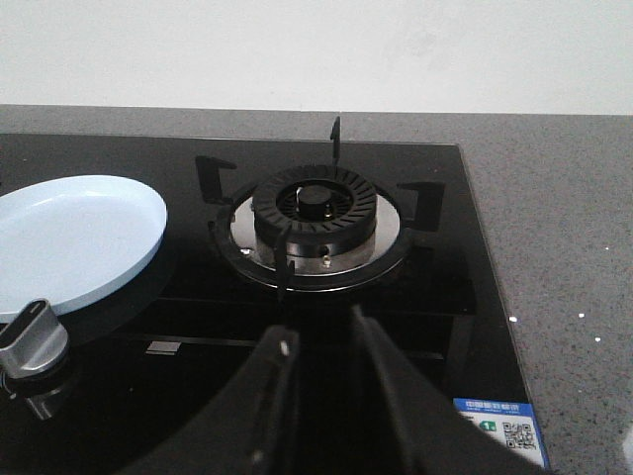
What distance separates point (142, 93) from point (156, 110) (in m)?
0.029

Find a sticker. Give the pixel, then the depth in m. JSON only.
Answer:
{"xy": [495, 426], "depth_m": 0.284}

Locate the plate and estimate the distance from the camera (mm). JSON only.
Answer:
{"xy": [69, 238], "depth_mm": 433}

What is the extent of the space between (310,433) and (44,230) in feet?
1.025

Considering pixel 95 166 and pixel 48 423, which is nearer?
pixel 48 423

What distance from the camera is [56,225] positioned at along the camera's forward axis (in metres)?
0.450

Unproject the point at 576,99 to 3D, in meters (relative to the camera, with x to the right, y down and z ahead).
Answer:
(0.341, -0.164, 0.638)

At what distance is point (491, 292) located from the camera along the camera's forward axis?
37.3cm

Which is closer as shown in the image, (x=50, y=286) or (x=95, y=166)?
(x=50, y=286)

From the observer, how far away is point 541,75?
2.039 ft

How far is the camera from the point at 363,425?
9.8 cm

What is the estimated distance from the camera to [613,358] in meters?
0.330

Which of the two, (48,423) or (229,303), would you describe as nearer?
(48,423)

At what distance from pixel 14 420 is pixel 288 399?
0.280 metres

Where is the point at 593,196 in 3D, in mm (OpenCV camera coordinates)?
(279, -29, 490)

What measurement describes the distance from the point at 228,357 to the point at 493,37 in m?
0.498

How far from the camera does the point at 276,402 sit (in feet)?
0.270

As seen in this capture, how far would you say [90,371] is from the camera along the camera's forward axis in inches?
12.76

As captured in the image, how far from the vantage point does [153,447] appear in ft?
0.921
